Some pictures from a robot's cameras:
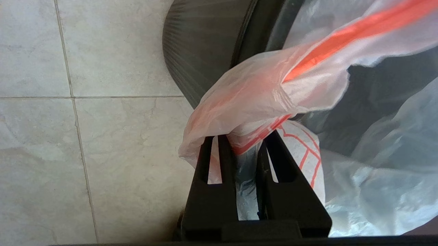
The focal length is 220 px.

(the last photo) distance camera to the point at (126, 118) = 36.1 cm
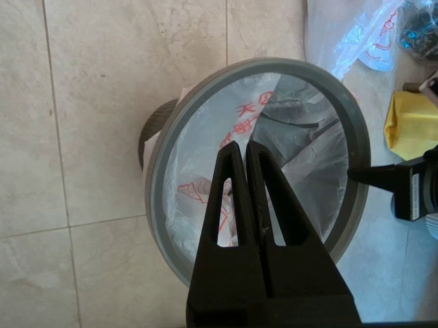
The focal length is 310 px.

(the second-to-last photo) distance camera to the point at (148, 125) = 37.9 cm
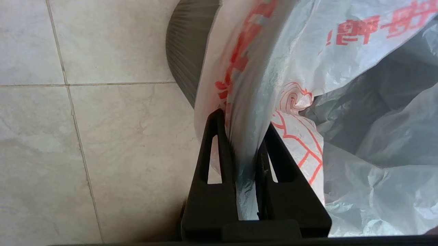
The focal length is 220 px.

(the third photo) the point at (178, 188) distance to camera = 47.4 cm
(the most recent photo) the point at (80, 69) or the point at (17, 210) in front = The point at (80, 69)
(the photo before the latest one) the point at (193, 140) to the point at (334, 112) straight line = 16.6 cm
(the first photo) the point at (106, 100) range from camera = 33.7 cm
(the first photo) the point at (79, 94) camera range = 32.0 cm
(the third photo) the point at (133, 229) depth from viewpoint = 47.7 cm
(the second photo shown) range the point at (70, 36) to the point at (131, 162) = 22.8 cm
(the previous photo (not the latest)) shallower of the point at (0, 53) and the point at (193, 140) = The point at (193, 140)
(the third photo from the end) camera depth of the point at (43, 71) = 29.2 cm
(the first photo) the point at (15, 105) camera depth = 29.8 cm
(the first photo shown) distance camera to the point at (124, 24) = 30.1 cm
